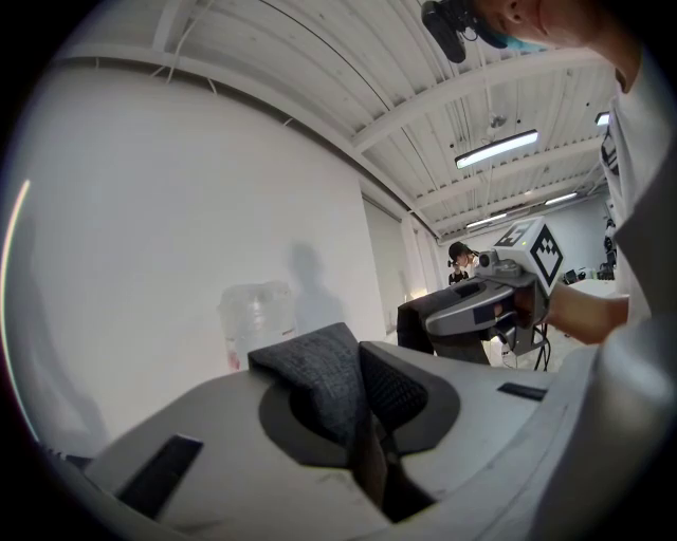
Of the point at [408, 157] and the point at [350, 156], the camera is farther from the point at [408, 157].
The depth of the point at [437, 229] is 3.9m.
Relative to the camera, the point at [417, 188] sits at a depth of 2.5m.
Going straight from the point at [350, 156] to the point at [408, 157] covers 0.8m.
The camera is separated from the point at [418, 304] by 0.2m.
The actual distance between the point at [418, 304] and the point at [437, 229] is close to 4.5m.
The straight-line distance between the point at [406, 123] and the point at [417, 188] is 1.6m.
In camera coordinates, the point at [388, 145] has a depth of 1.6m.
